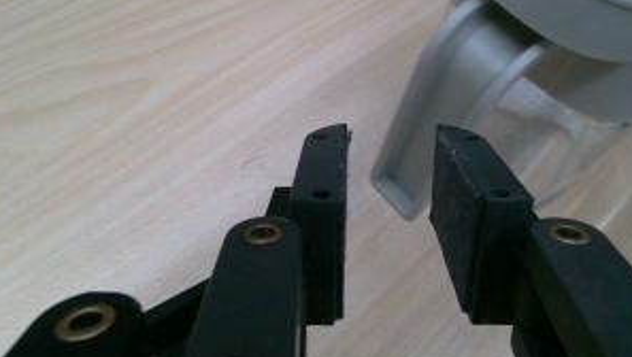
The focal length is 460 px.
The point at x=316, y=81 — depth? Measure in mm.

212mm from the camera.

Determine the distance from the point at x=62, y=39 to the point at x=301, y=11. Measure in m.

Best guess: 0.108m.

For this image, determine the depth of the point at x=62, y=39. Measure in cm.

21.3cm from the camera.

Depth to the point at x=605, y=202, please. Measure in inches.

The point at x=605, y=202 sits about 7.5in away.

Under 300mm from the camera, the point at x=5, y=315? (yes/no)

yes

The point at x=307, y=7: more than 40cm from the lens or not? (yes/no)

no

